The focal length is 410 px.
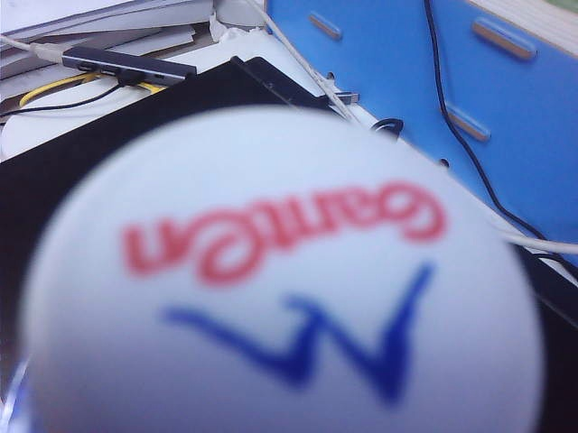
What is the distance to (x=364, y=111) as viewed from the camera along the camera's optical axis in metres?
0.350

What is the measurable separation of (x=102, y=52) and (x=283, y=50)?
6.50 inches

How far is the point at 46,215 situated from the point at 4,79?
0.216 m

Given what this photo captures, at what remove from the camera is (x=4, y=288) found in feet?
0.712

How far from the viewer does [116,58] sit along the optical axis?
1.170 feet

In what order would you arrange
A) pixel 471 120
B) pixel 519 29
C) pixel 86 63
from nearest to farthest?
pixel 519 29, pixel 471 120, pixel 86 63

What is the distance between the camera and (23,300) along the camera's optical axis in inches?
8.46

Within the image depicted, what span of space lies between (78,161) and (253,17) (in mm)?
303

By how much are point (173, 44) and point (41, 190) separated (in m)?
0.298

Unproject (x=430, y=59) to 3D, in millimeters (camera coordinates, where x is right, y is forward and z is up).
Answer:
(93, 281, 106)

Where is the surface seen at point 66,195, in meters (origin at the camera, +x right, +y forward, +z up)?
(-0.141, 0.255, 0.012)

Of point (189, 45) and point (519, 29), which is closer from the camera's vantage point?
point (519, 29)

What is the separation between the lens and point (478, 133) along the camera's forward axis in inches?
10.85

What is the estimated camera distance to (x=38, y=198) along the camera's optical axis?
252mm

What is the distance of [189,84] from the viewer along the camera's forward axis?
32.3 centimetres

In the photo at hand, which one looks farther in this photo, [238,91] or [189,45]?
[189,45]

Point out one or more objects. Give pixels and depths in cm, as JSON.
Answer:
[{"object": "laptop", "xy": [116, 135], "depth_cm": 28.7}]

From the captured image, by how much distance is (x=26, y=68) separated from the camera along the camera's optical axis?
38.0 centimetres
